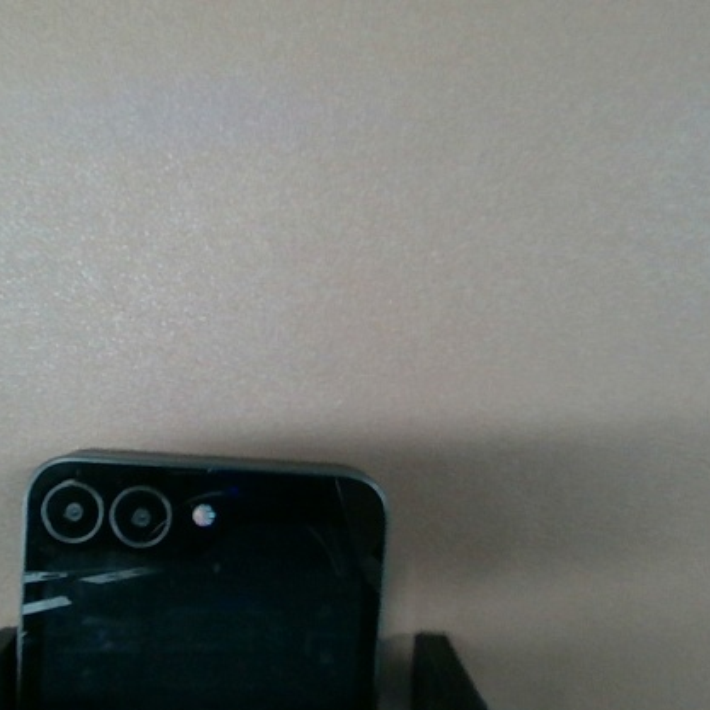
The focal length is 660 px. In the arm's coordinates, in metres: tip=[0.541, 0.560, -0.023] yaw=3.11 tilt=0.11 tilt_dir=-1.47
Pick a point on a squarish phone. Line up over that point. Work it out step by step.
Squarish phone: at (200, 637)
Going straight down, the gripper lands at: (226, 651)
Offset right in the image ≈ -0.003 m
Offset up in the image ≈ 0.016 m
Image right, in the arm's axes = (cos(yaw), sin(yaw)) = (cos(3.11), sin(3.11)) = (-1.000, 0.032)
Image up, in the arm's axes = (-sin(yaw), cos(yaw)) = (-0.032, -1.000)
Move = offset right * image right + offset up * image up = -0.003 * (-1.000, 0.032) + 0.016 * (-0.032, -1.000) = (0.002, -0.016) m
New position = tip + move = (0.541, 0.560) + (0.002, -0.016) = (0.543, 0.544) m
Distance to move = sqrt(0.002^2 + (-0.016)^2) = 0.016 m
Lined up already (within 0.02 m)? 0.016 < 0.02, so yes
